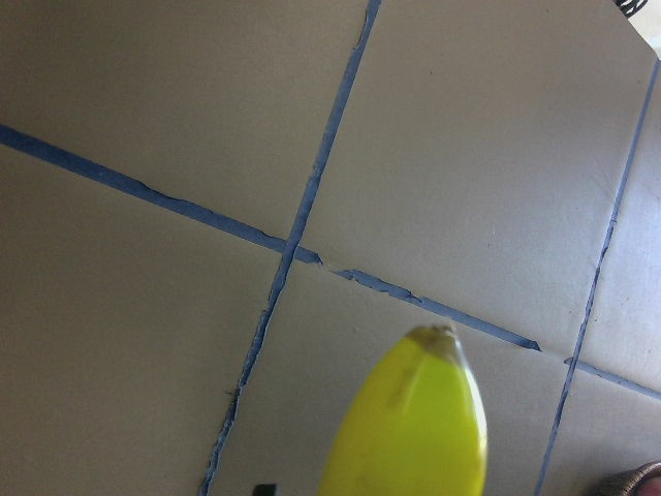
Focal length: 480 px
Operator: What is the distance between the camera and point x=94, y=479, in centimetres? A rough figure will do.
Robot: about 30 cm
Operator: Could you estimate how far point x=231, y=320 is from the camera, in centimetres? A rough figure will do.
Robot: about 34 cm
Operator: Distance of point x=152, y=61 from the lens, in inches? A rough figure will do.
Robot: about 12 in
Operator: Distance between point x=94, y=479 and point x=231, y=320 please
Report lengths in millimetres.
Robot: about 128 mm
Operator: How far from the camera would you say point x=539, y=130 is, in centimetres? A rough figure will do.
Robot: about 50 cm
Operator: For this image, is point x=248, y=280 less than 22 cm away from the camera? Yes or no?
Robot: no
